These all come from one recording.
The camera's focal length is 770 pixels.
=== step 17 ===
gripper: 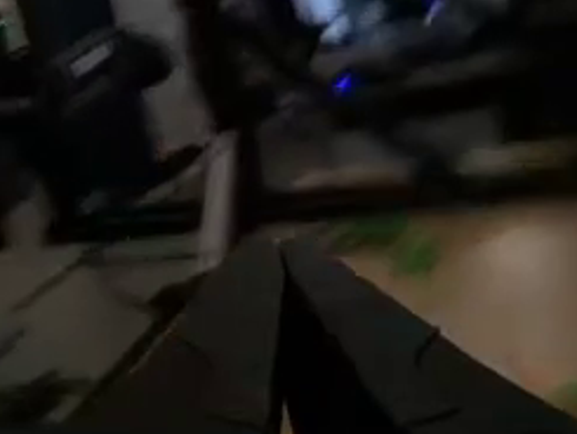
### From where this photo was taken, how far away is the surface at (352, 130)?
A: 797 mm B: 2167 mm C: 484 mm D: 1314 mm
A: 797 mm

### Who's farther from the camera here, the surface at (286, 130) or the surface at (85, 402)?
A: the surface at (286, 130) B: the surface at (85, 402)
A: the surface at (286, 130)

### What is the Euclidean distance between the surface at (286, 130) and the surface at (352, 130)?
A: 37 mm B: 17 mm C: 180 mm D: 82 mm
D: 82 mm

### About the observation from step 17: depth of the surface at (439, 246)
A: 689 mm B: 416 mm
A: 689 mm

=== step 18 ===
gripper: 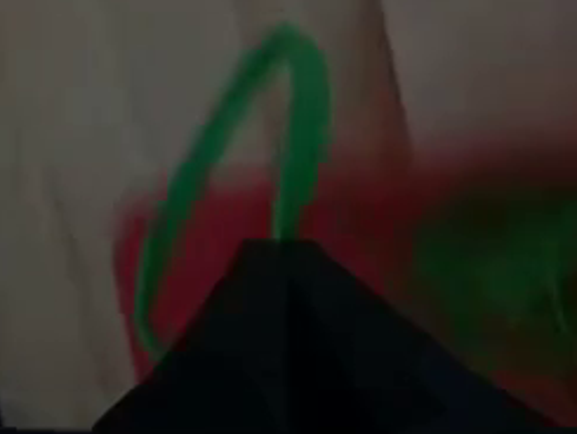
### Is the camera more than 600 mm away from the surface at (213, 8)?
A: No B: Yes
A: No

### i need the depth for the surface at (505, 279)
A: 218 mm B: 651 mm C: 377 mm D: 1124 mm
A: 218 mm

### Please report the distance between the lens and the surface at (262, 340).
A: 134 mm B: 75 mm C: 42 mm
B: 75 mm

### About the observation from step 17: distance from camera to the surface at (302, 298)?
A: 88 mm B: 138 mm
A: 88 mm

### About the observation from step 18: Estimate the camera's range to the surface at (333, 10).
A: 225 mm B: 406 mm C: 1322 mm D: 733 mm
A: 225 mm

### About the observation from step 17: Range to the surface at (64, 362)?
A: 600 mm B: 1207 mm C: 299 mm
A: 600 mm

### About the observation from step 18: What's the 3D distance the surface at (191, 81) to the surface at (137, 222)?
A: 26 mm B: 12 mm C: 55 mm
C: 55 mm

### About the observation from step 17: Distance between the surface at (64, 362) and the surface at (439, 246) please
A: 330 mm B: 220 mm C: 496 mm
A: 330 mm

